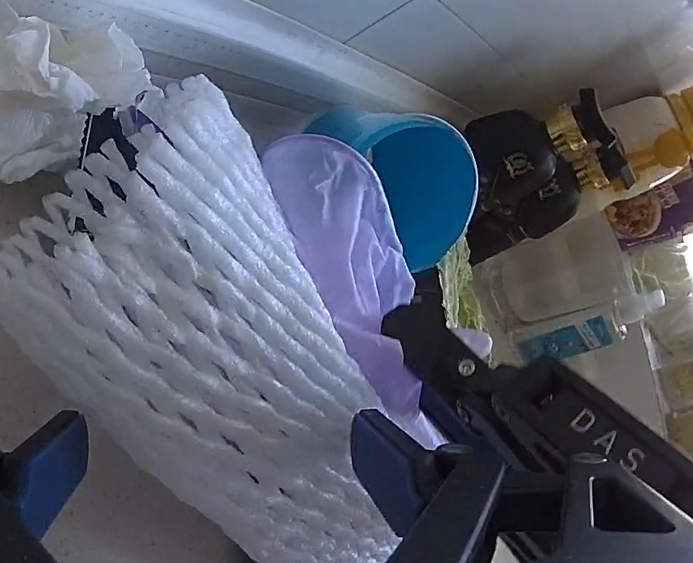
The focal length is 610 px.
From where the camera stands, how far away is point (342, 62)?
304 mm

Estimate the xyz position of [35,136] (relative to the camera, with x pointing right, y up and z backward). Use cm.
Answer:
(-9.5, 4.6, -16.2)

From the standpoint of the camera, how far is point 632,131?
412mm

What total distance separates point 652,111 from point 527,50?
11.8 centimetres

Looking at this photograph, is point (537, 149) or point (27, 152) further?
point (537, 149)

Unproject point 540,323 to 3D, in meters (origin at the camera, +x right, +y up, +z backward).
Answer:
(0.168, -0.035, -0.493)

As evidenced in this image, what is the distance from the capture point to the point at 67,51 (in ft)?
0.564

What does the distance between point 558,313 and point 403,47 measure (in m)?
0.271

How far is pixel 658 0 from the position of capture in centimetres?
34.7

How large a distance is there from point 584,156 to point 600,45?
0.293 feet

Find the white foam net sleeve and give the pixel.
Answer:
[177, 297]

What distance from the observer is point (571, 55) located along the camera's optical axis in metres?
0.405

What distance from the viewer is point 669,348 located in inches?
19.71

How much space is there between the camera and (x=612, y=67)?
44.4cm

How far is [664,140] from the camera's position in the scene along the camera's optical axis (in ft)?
1.323

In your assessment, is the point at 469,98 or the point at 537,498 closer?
the point at 537,498

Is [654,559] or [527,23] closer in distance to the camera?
[654,559]

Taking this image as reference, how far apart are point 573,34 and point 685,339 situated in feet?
1.001
